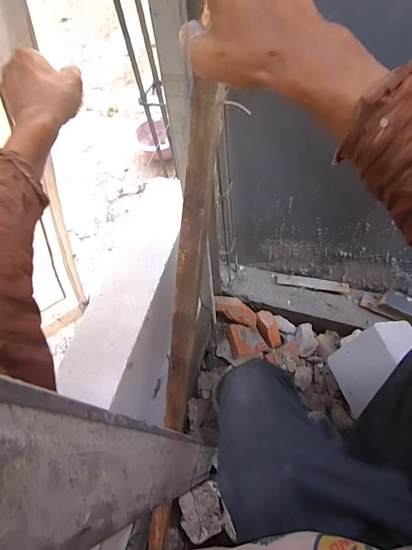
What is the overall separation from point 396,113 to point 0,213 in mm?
319

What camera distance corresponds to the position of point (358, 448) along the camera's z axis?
0.623 m

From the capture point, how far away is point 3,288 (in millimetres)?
276

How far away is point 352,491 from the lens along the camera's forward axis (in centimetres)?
47.2

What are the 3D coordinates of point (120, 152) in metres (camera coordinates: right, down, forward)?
(-0.533, -0.763, 1.969)

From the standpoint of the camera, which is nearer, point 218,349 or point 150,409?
point 150,409

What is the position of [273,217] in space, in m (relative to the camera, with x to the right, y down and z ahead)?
(0.172, -0.145, 0.798)

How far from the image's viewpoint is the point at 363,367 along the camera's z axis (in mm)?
753

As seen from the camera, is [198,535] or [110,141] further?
[110,141]

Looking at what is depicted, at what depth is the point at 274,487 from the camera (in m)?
0.518

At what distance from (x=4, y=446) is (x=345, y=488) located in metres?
0.530

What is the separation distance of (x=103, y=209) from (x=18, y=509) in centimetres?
172.7

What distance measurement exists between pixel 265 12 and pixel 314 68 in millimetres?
49

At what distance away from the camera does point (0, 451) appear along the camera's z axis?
110 millimetres

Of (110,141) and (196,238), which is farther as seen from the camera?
(110,141)

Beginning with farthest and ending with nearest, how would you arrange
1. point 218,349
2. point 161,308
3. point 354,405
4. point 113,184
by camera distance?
point 113,184 > point 218,349 > point 354,405 > point 161,308

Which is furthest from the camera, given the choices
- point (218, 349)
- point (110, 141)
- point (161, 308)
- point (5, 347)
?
point (110, 141)

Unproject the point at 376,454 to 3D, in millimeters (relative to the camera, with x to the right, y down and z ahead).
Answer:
(304, 319, 562)

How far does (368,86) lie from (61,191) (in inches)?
70.27

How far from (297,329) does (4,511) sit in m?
0.981

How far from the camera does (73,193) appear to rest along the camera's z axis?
67.89 inches

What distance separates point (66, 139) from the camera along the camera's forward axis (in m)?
2.038

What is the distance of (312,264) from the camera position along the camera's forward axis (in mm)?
937
